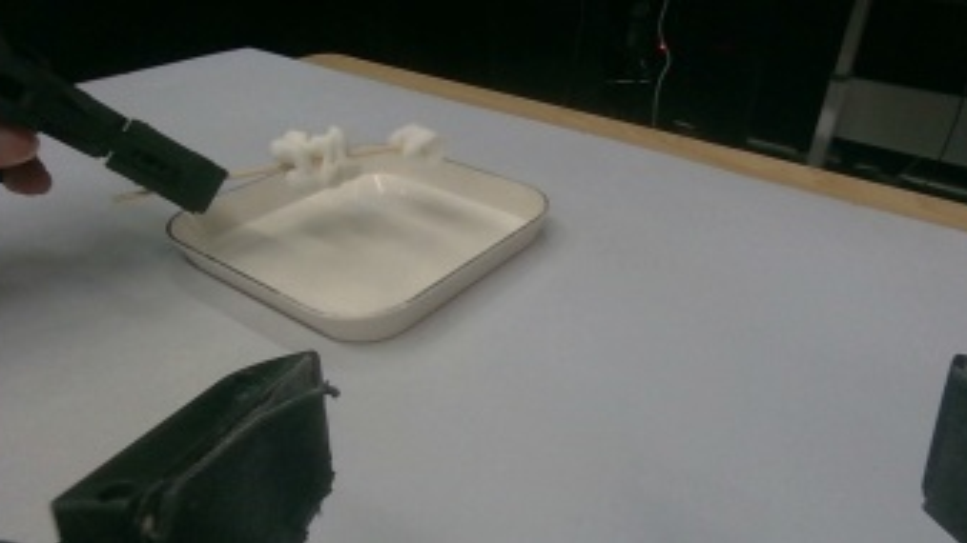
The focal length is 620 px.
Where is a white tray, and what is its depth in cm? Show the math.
Pixel: (356, 252)
Edges: (223, 279), (545, 212)
Size in the image = √((545 − 223)² + (279 − 212)²) = 329 px
Physical size ≈ 16.1 cm
Distance from the camera = focal length × physical size ÷ size in the image = 620 × 16.1 ÷ 329 = 30.3 cm
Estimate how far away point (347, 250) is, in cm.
31.9
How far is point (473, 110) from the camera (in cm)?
49.8
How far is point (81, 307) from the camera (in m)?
0.276
